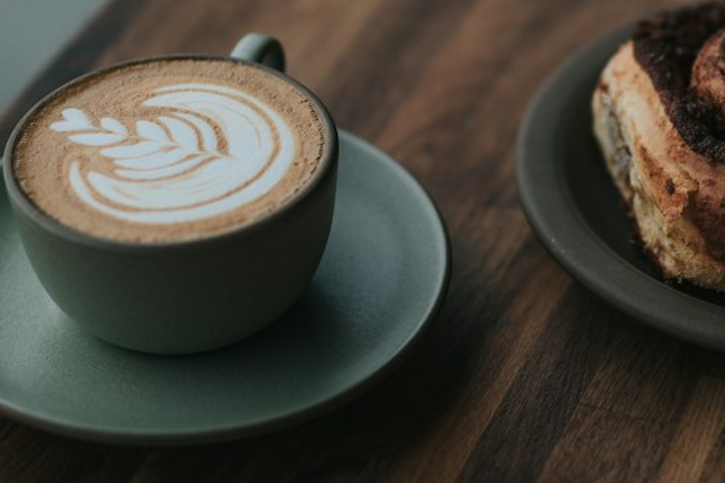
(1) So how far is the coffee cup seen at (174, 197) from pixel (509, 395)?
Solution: About 12.1 cm.
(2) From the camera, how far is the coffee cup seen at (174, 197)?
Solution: About 83.1 cm.
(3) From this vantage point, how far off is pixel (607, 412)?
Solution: About 86.7 cm.
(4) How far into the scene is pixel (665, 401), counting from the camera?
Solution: About 87.1 cm.
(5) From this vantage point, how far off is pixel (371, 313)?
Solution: About 87.6 cm.
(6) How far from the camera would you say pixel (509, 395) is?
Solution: About 87.3 cm.
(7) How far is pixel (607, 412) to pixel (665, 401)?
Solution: About 1.8 cm.
